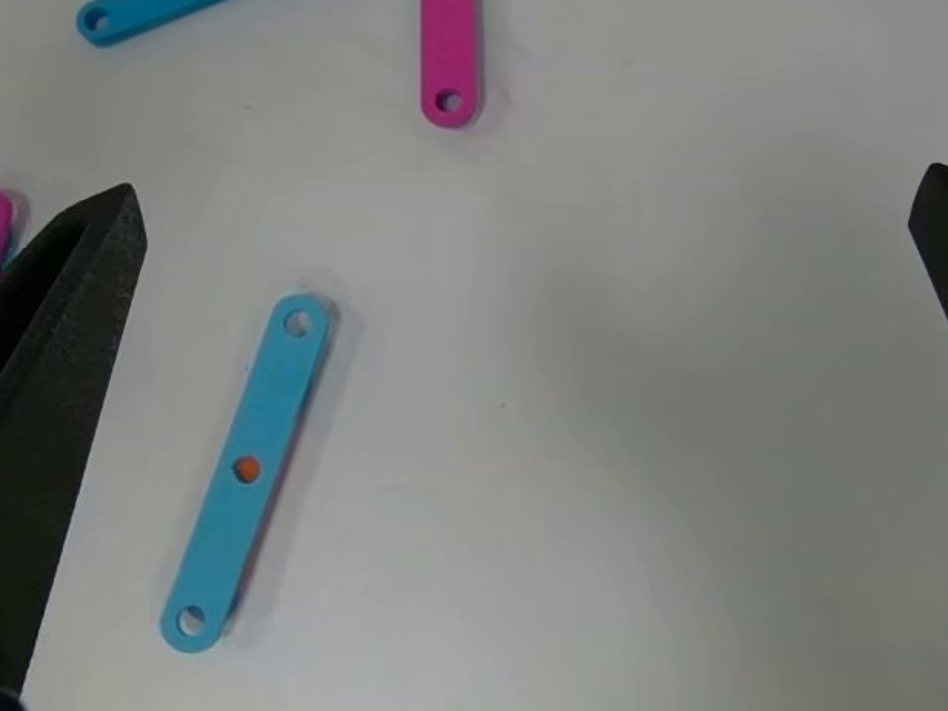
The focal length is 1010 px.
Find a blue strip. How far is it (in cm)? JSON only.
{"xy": [202, 602], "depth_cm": 31.8}
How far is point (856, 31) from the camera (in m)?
0.360
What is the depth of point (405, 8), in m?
0.381
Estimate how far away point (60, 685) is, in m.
0.327
